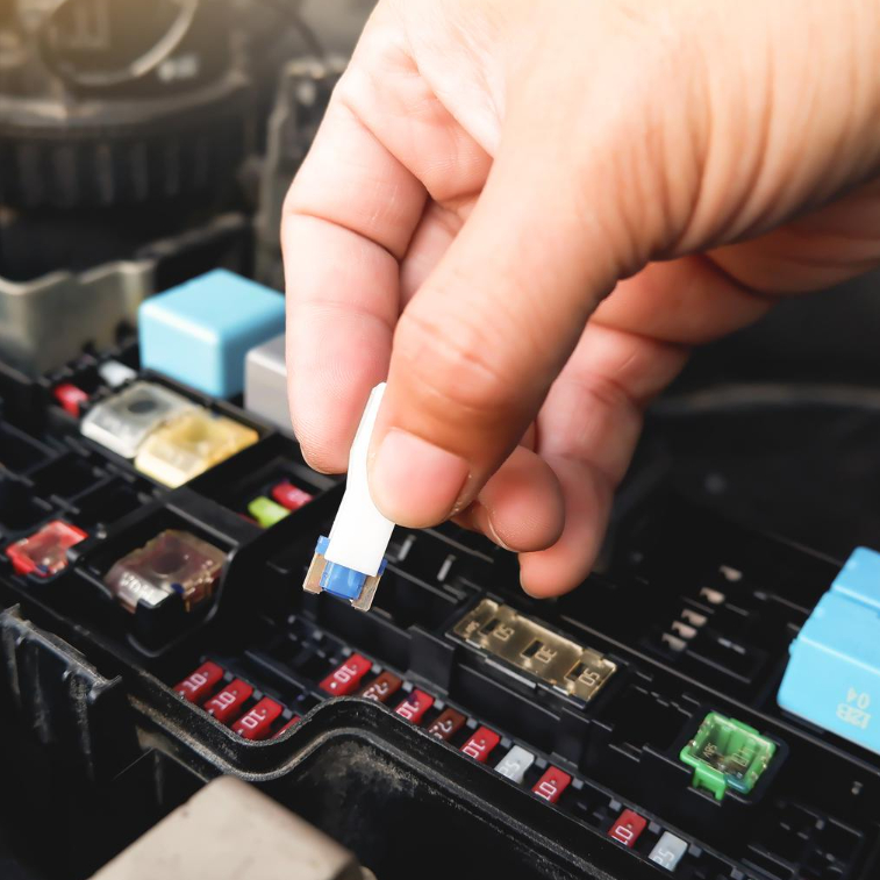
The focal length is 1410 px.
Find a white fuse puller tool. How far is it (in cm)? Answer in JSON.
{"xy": [353, 528], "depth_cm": 25.2}
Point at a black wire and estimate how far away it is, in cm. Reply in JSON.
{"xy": [172, 34], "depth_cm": 33.3}
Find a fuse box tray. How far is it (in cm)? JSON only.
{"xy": [402, 659], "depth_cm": 27.2}
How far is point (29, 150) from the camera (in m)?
0.338
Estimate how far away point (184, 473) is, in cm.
30.5
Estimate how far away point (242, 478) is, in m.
0.309
